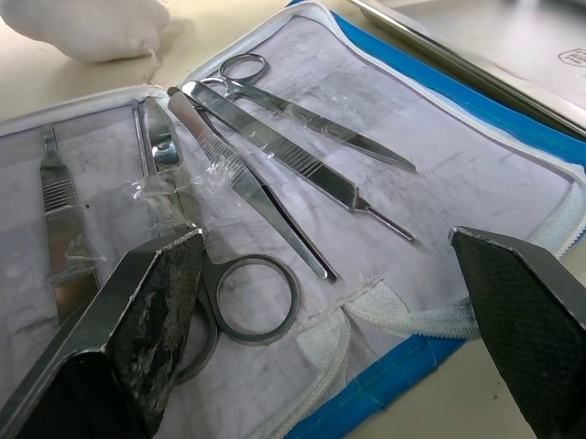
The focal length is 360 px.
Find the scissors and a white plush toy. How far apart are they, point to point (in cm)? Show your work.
Scissors: at (214, 274), depth ≈ 10.1 cm
White plush toy: at (88, 29), depth ≈ 19.4 cm
Difference across the image ≈ 14.9 cm
Depth difference = 19.4 - 10.1 = 9.3 cm
Straight-line distance = √(difference across the image² + depth difference²) = √(14.9² + 9.3²) = 17.6 cm
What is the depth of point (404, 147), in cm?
12.7
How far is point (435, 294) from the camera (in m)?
0.095
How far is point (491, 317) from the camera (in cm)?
7.8
